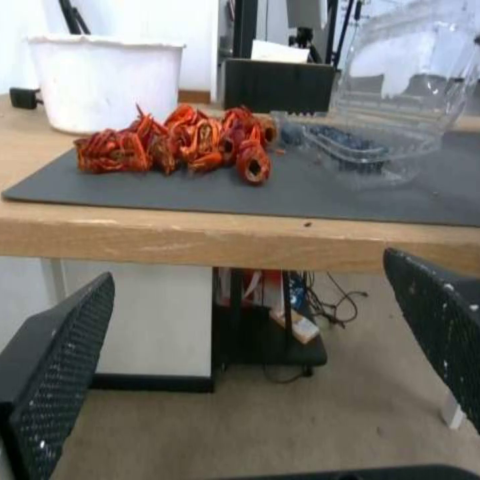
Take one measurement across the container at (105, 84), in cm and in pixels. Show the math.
Physical size ≈ 18.2 cm
Opposite edges: (40, 82), (177, 88)
Size in the image = √((177 − 40)² + (88 − 82)²) = 137 px
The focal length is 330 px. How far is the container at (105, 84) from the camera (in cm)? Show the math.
Depth = focal length × physical size ÷ size in the image = 330 × 18.2 ÷ 137 = 43.8 cm
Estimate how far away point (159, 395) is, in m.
1.17
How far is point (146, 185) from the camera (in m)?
0.28
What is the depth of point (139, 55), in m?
0.40
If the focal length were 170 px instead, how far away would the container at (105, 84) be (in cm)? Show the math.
Depth = focal length × physical size ÷ size in the image = 170 × 18.2 ÷ 137 = 22.6 cm
